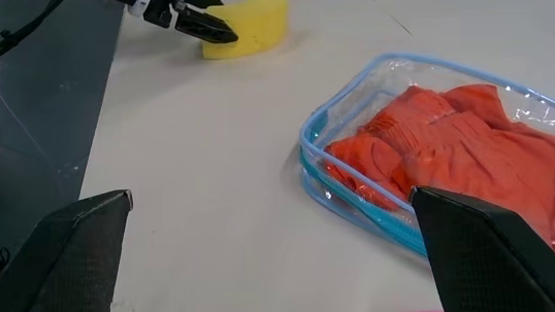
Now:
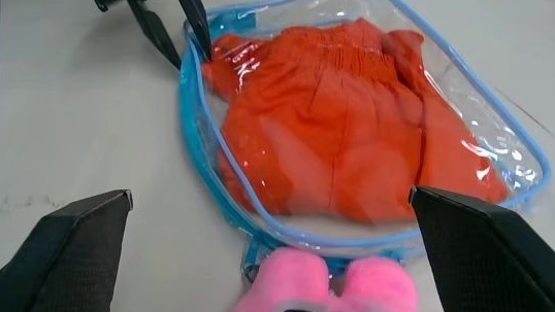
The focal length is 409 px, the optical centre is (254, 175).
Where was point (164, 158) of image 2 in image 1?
[231, 260]
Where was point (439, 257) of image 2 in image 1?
on the gripper
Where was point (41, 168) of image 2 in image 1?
hidden
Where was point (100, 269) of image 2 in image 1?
on the gripper
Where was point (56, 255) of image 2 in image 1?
on the gripper
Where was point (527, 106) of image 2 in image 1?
out of view
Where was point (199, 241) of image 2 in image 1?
out of view
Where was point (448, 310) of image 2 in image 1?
on the gripper
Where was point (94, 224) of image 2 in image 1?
on the gripper
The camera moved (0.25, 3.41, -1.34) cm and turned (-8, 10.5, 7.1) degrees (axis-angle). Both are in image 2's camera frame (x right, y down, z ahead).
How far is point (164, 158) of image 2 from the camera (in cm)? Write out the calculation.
Match in image 1: (231, 260)
Lens distortion: small
With the camera's turn undone = (231, 260) rotated by (8, -10.5, -7.1) degrees = (163, 210)
Disparity in y = 210 - 158 = 52 px
Pixels from centre = 210 - 175 = 35 px
Depth = (focal length · move down - pixels from centre · move ahead) / disparity = (409 · 3.41 - 35 · (-1.34)) / 52 = (1394.69 - (-46.9)) / 52 = 1441.59 / 52 = 27.7 cm
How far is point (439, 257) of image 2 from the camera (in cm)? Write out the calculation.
Match in image 1: it moves with the camera, so can't triangulate
Depth ≈ 8.8 cm
